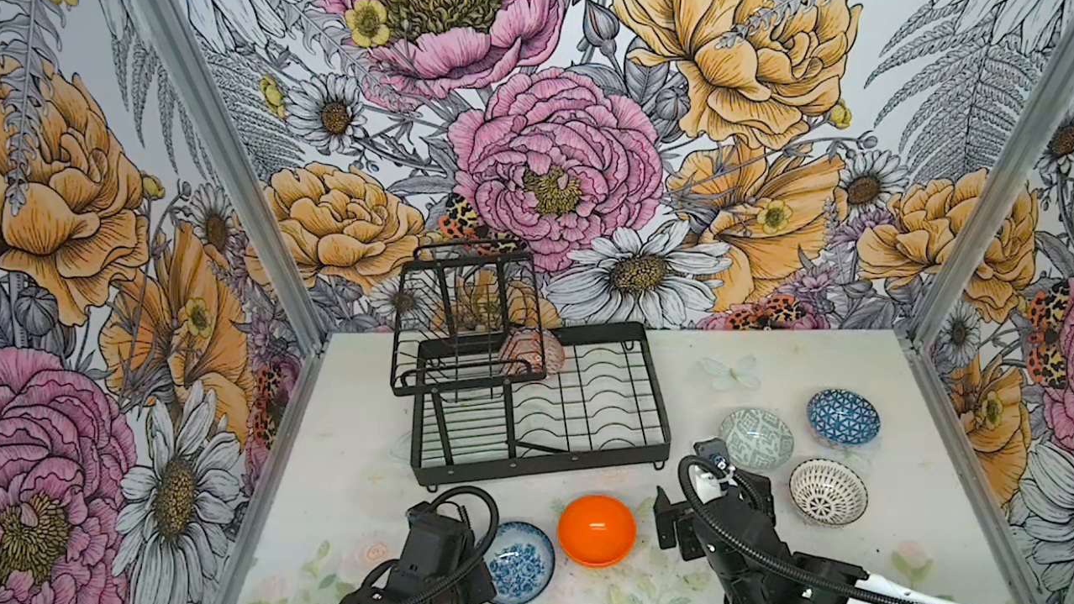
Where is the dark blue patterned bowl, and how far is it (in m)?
(844, 417), 1.090 m
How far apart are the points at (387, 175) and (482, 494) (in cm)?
56.6
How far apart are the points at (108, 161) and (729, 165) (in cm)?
83.0
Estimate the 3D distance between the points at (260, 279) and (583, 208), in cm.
56.7
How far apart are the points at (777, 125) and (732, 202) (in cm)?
14.2
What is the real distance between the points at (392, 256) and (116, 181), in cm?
43.8
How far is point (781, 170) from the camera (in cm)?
101.6
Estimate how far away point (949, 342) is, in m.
1.20
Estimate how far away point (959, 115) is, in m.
0.95
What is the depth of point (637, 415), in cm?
108.6
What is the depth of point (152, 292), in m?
0.82
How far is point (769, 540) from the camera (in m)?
0.60
